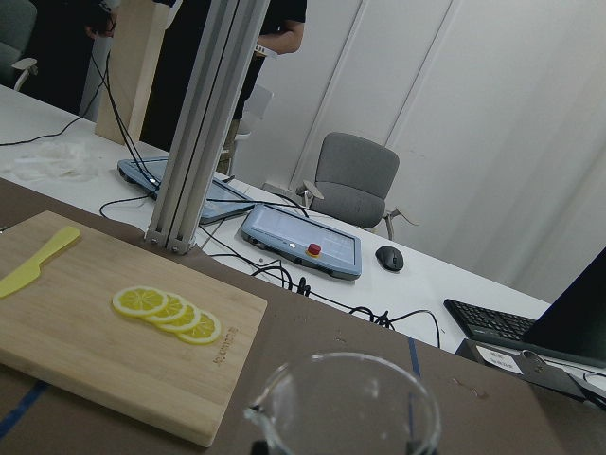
### Compute the depth of the spot at pixel x=454, y=191 in camera coordinates.
1. 391 cm
2. 255 cm
3. 598 cm
4. 167 cm
2.

### Depth to the spot at pixel x=205, y=388, please.
1. 43 cm
2. 77 cm
1.

### Which would the camera see as farther away: the spot at pixel x=551, y=428 or the spot at pixel x=129, y=194?
1. the spot at pixel x=129, y=194
2. the spot at pixel x=551, y=428
1.

### From the camera's point of view, which is nearer: the spot at pixel x=137, y=168 or the spot at pixel x=591, y=318?
1. the spot at pixel x=591, y=318
2. the spot at pixel x=137, y=168
1.

### Where along the depth axis is the spot at pixel x=469, y=191, counting from the camera?
1. 124 cm
2. 254 cm
2.

### Please determine how far apart the spot at pixel x=591, y=318 and the spot at pixel x=129, y=194 are.
1. 95 cm
2. 60 cm
3. 38 cm
4. 150 cm
1.

### How far apart, point to point, are the spot at pixel x=205, y=388 and the spot at pixel x=137, y=168?
1. 166 cm
2. 77 cm
2.

